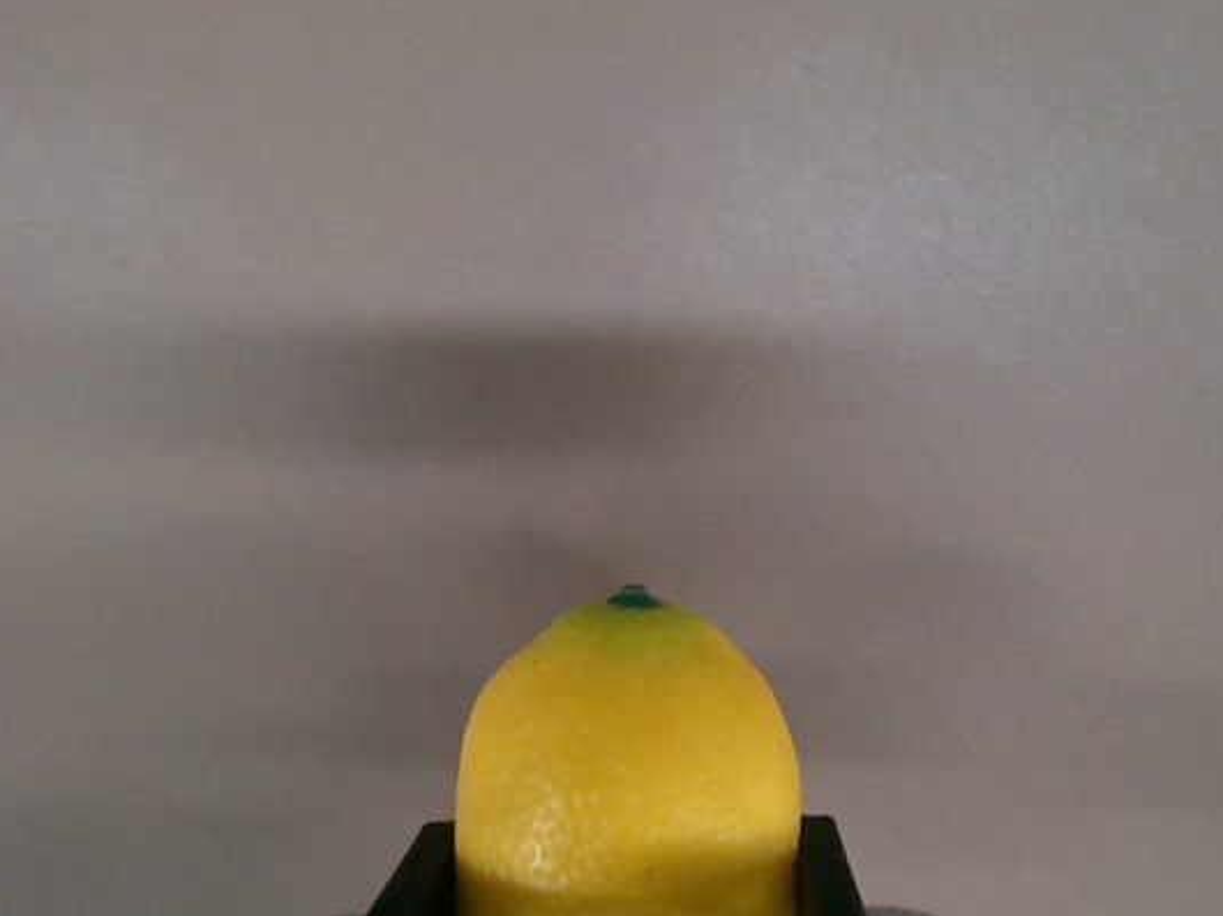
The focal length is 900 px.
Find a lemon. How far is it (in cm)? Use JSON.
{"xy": [626, 790], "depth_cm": 12.4}
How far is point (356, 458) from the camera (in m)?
0.222
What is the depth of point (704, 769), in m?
0.128
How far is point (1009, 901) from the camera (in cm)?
24.7
